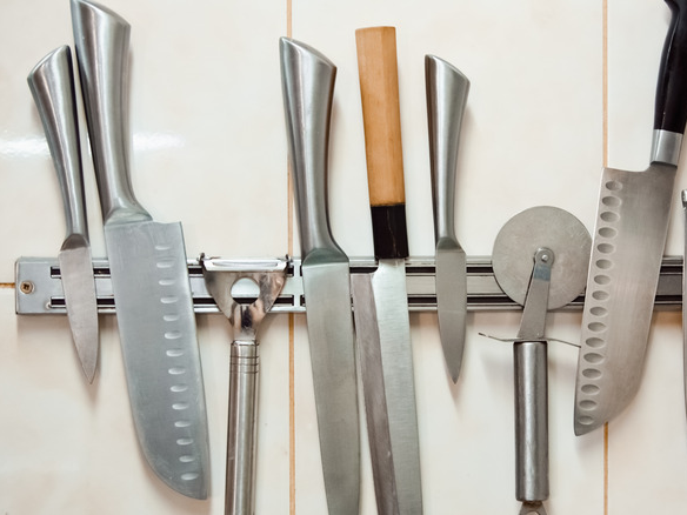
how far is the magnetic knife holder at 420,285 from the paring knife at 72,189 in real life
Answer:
22.1 cm
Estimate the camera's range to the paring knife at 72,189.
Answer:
68.9 cm
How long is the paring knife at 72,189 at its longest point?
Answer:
20.3 cm
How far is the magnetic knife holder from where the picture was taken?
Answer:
69.7 cm
